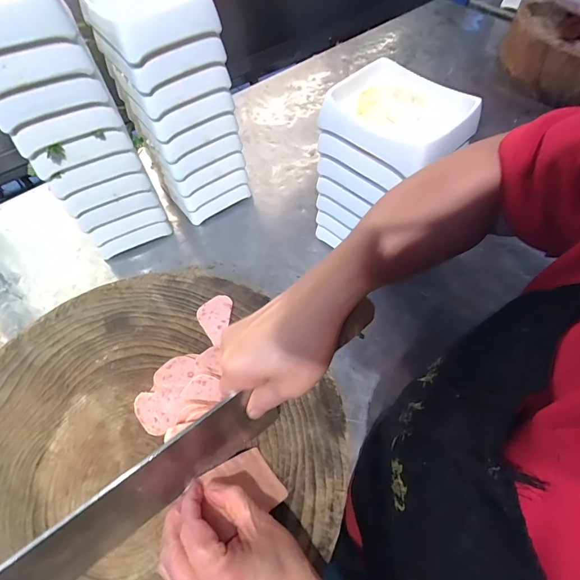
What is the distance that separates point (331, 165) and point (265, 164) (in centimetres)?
28.3

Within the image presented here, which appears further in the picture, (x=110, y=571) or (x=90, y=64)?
(x=90, y=64)

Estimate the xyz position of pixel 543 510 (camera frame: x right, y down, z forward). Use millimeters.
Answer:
(124, 108, 178)

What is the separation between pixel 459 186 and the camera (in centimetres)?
28.5

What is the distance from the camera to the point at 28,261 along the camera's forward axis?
641 millimetres

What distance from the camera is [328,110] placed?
43.8 centimetres

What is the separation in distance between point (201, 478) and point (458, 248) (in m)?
0.296

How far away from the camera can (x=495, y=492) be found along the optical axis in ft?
0.641

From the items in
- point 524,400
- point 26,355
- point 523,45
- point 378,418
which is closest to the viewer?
point 524,400

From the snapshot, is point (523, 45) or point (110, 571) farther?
point (523, 45)

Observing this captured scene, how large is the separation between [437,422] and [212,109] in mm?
488

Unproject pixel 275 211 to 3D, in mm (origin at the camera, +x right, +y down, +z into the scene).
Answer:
(-26, -145, 671)

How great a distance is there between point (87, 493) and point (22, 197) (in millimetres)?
623

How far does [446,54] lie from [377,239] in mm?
888

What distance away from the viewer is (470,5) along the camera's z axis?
1.021 m

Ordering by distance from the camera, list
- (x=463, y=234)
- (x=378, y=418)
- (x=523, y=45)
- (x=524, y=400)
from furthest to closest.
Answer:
1. (x=523, y=45)
2. (x=378, y=418)
3. (x=463, y=234)
4. (x=524, y=400)

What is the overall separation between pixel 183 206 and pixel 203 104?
0.610ft

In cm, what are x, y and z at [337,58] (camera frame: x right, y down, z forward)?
(12.1, -58.7, 91.9)

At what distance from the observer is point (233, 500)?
0.288 meters

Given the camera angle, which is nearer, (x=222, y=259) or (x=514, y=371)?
(x=514, y=371)

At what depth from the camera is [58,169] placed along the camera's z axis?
0.479 m

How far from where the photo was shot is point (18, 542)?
0.315 metres

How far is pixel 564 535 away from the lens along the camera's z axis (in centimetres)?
17.0
